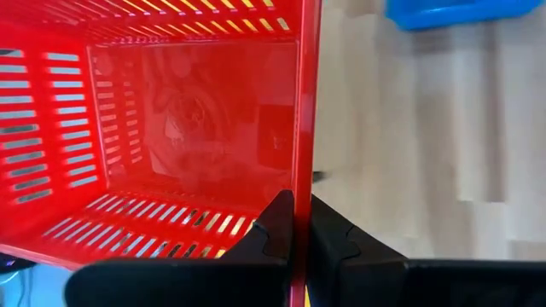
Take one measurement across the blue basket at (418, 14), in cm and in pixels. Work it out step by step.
Actual size ≈ 14.4 cm
Opposite edges: (386, 14), (521, 14)
Apparent size = 521 - 386 = 135 px
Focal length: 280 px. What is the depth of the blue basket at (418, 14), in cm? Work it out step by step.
Depth = focal length · actual size / apparent size = 280 · 14.4 / 135 = 29.9 cm
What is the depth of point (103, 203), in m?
0.230
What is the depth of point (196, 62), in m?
0.214
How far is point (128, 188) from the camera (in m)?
0.247
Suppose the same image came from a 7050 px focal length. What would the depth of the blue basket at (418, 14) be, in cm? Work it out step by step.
Depth = focal length · actual size / apparent size = 7050 · 14.4 / 135 = 752.0 cm
